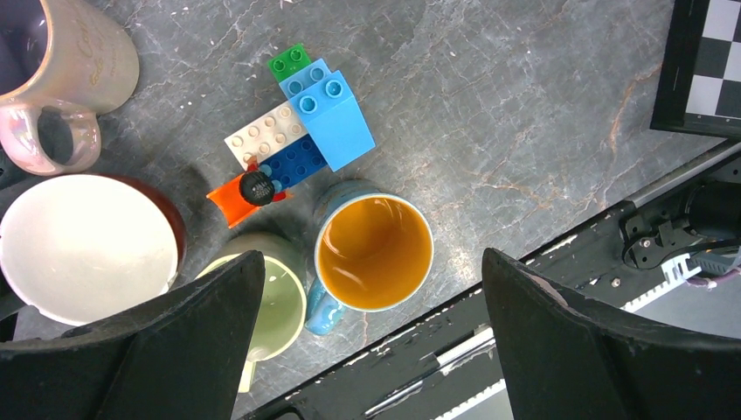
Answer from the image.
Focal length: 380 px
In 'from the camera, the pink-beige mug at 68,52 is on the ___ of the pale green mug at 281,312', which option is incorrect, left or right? right
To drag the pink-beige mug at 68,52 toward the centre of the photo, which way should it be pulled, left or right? right
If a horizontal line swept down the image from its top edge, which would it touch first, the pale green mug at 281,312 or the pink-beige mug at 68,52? the pink-beige mug
